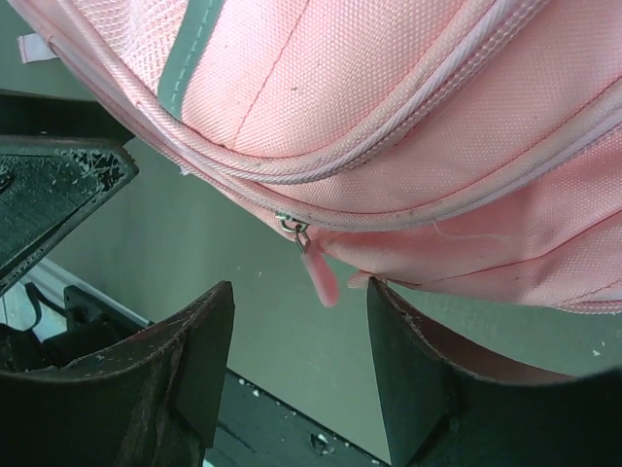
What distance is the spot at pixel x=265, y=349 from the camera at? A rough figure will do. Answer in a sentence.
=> The z-distance from the camera to the spot at pixel x=265, y=349 is 31cm.
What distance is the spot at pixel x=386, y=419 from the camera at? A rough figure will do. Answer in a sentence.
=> The z-distance from the camera to the spot at pixel x=386, y=419 is 12cm.
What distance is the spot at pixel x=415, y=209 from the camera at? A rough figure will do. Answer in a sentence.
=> The z-distance from the camera to the spot at pixel x=415, y=209 is 11cm.
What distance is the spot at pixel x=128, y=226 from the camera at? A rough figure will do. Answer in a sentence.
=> The z-distance from the camera to the spot at pixel x=128, y=226 is 38cm.
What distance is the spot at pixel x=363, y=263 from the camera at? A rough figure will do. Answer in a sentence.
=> The z-distance from the camera to the spot at pixel x=363, y=263 is 15cm.
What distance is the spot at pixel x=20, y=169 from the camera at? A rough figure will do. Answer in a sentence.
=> The z-distance from the camera to the spot at pixel x=20, y=169 is 12cm.
